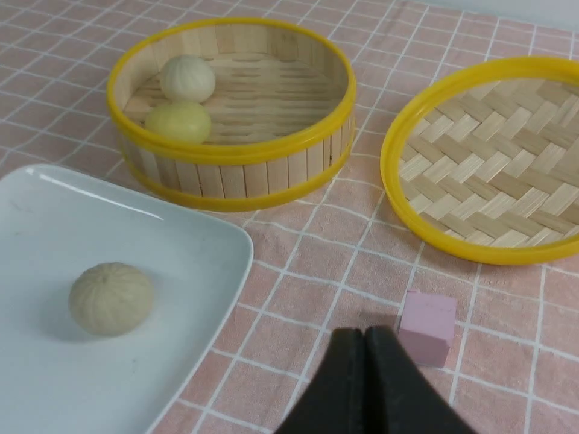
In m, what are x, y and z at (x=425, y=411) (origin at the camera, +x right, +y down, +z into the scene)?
(0.020, 0.029, 0.079)

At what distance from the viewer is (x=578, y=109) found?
0.467 metres

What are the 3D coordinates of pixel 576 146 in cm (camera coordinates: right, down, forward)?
(24.5, -6.0, 45.1)

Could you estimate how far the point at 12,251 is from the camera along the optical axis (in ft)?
1.486

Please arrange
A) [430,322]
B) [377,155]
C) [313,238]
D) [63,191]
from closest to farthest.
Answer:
[430,322] < [313,238] < [63,191] < [377,155]

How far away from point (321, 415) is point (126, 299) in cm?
31.7

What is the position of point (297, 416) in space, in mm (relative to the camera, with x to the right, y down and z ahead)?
(1, 29, 81)

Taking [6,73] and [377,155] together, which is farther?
[6,73]

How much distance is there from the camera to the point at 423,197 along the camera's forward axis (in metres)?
0.471

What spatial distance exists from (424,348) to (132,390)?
0.624 feet

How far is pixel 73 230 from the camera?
1.522 ft

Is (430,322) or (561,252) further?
(561,252)

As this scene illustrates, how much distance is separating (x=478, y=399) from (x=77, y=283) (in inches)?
10.83

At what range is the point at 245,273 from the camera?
15.58 inches

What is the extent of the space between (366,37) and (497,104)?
0.776ft

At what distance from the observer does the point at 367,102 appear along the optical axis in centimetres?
58.5

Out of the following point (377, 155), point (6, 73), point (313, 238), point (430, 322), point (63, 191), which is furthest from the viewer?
point (6, 73)

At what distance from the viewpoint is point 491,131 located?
1.635ft

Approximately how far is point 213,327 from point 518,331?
0.707 ft

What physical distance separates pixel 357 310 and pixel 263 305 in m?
0.070

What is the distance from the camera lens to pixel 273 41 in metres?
0.588

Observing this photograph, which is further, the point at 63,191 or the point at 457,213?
the point at 63,191

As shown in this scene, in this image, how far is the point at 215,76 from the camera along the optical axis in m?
0.545
